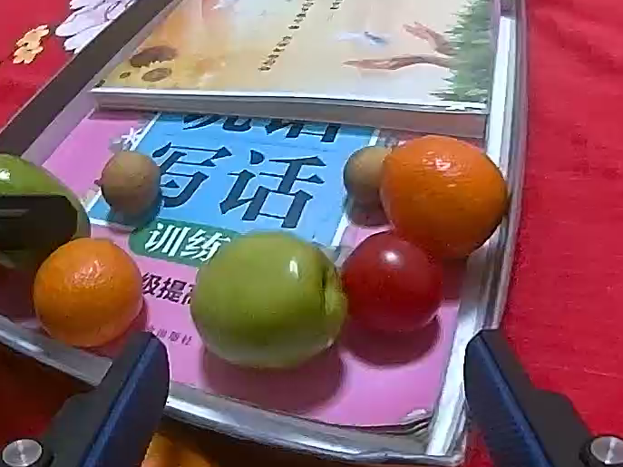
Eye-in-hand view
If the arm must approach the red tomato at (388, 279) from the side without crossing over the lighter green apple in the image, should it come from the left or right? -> right
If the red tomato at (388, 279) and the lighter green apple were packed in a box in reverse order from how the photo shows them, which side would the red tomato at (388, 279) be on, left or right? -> left
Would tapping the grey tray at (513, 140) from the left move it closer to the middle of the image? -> no
